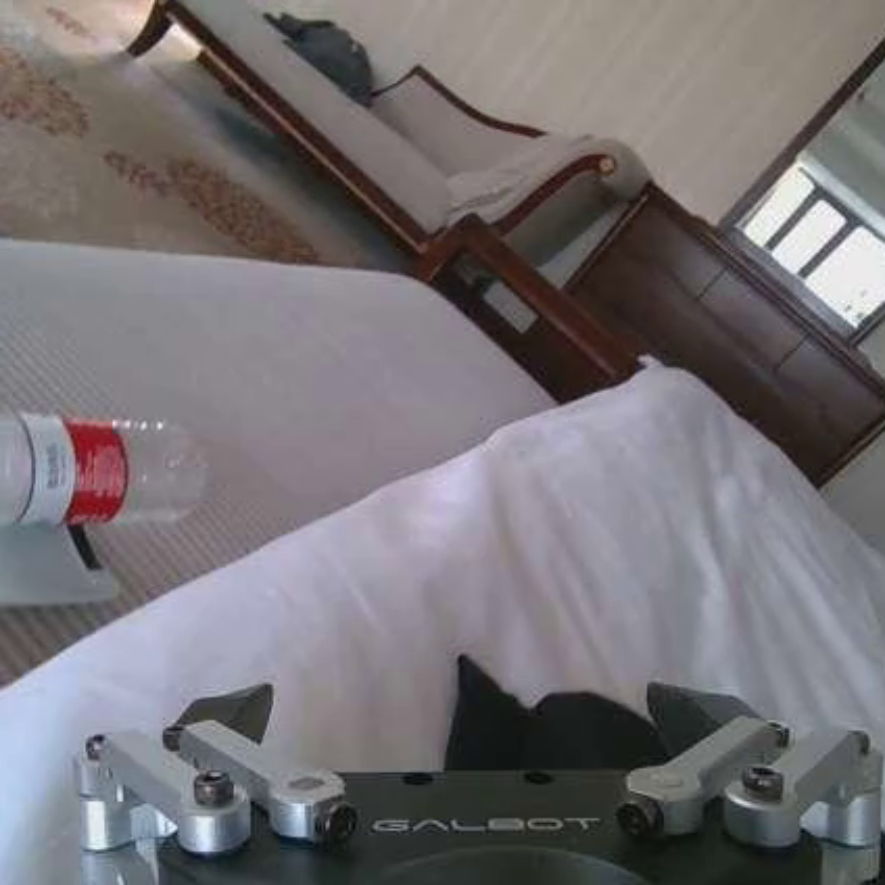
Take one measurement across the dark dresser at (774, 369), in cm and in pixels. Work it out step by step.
True size ≈ 114.4 cm
Edge pixels: (609, 237), (869, 444)
Size in the image = sqrt((869 - 609)^2 + (444 - 237)^2) = 332 px
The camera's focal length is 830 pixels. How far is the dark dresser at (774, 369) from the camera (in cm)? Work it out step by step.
Depth = focal length * true size / size in the image = 830 * 114.4 / 332 = 286.0 cm
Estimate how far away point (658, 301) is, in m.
2.933
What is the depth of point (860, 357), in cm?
275.0
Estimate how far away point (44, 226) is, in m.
1.759
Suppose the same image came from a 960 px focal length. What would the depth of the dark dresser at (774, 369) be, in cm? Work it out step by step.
Depth = focal length * true size / size in the image = 960 * 114.4 / 332 = 330.8 cm
